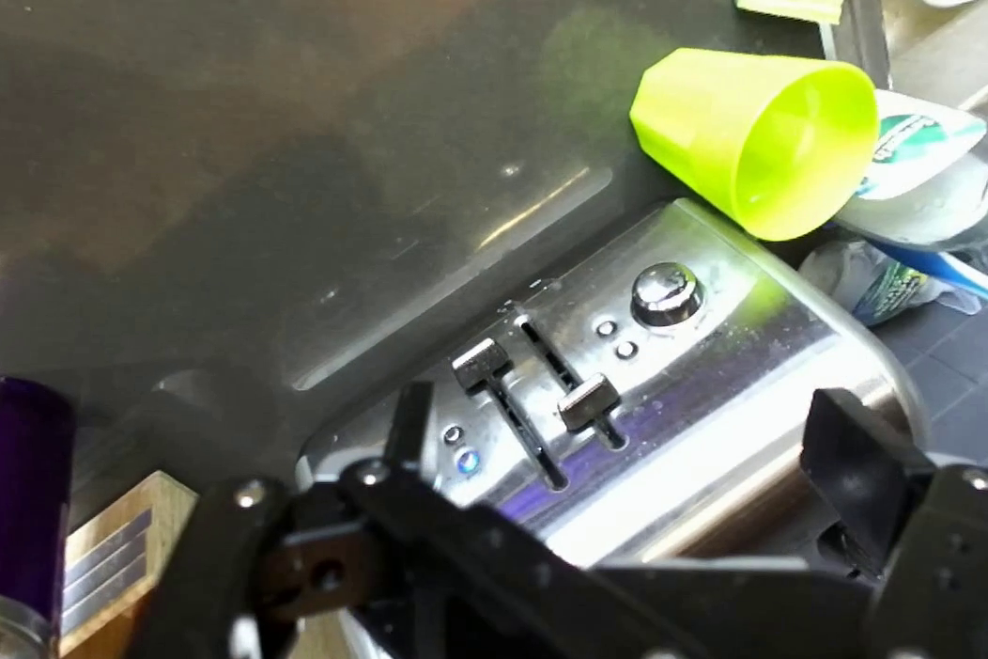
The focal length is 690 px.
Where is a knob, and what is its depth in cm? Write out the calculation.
Location: (665, 293)
Edge pixels: (632, 295), (702, 295)
Apparent size = 702 - 632 = 70 px
Physical size: about 3.5 cm
Depth = focal length * physical size / apparent size = 690 * 3.5 / 70 = 34.5 cm
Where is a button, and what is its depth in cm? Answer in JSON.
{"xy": [468, 461], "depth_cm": 35.1}
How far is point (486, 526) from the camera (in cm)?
9.4
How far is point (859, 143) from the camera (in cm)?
35.0
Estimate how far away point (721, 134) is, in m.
0.332
